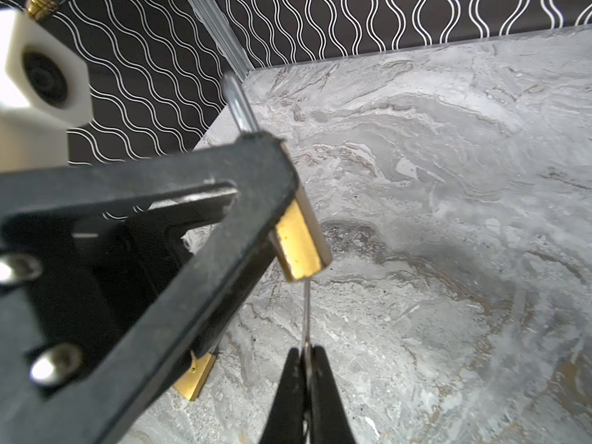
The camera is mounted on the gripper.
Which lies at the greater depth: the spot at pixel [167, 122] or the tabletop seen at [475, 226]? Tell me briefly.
It's the spot at pixel [167, 122].
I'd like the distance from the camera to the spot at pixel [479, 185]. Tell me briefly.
Somewhere near 0.268m.
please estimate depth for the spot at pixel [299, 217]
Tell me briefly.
That's 0.073m.
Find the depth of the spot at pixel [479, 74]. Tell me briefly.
I'd say 0.334m.
